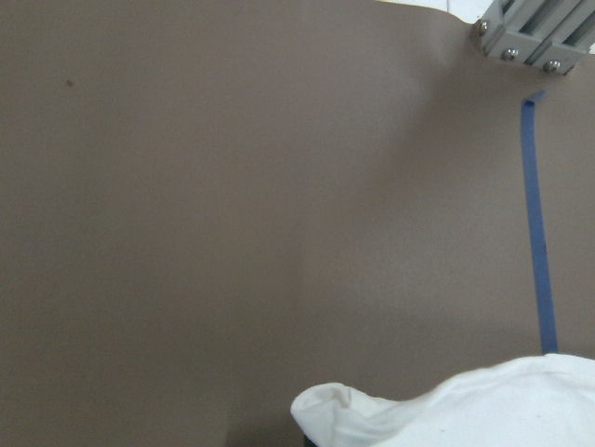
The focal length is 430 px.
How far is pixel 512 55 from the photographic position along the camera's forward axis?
0.961ft

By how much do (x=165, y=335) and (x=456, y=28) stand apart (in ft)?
0.918

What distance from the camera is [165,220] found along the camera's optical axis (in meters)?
0.217

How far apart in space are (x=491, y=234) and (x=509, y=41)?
0.134m

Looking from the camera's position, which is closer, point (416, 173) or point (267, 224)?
point (267, 224)

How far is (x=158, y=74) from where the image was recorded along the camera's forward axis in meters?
0.248

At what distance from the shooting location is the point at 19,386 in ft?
0.584

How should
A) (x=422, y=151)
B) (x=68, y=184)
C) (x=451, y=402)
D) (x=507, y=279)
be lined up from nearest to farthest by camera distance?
(x=451, y=402), (x=68, y=184), (x=507, y=279), (x=422, y=151)

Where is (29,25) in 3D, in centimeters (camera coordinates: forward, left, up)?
(24.4, 15.2, 11.4)

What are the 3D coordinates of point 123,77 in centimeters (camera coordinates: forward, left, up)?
(24.3, 9.8, 8.3)

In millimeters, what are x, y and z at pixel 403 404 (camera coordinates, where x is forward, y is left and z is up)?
(190, -46, -78)

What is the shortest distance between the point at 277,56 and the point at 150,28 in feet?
0.254

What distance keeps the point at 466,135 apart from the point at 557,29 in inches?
3.50

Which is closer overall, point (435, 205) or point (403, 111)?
point (435, 205)

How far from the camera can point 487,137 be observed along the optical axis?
0.277m

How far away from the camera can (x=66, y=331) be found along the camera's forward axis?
0.189m

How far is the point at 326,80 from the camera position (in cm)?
26.9

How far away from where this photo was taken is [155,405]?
0.185m

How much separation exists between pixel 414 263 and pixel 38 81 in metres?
0.225

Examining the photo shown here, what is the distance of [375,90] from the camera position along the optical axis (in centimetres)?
27.4

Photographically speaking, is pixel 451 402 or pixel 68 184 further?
pixel 68 184

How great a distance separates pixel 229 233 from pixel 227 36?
5.10 inches

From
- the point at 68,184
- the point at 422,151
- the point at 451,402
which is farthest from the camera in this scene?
the point at 422,151
